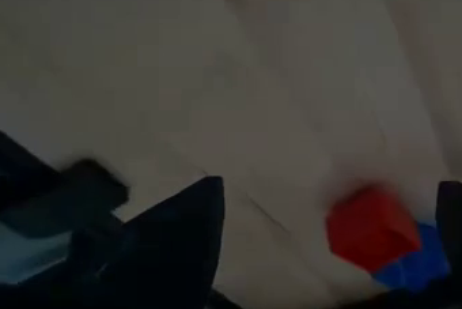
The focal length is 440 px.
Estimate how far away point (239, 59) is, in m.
0.16
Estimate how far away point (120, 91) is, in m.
0.16
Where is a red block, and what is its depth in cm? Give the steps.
Position in the image: (368, 226)
Edge pixels: (331, 248), (406, 211)
Apparent size = √((406 - 331)² + (248 - 211)²) = 84 px
Physical size ≈ 4.1 cm
Depth = focal length × physical size / apparent size = 440 × 4.1 / 84 = 21.5 cm
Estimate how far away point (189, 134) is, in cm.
17.9
